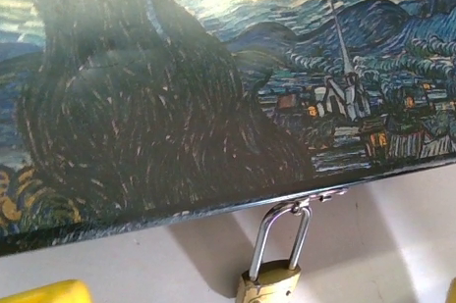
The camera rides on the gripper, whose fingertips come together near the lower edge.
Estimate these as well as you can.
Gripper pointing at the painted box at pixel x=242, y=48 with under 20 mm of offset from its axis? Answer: no
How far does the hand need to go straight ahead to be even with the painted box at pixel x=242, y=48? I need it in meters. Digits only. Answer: 0.060
